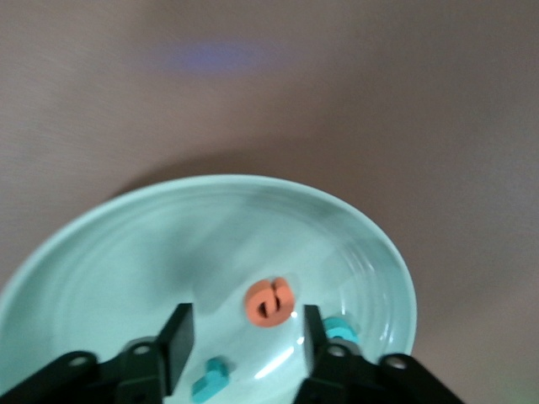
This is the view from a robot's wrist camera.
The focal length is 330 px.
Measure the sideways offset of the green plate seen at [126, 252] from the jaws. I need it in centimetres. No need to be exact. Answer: Maybe 5 centimetres left.
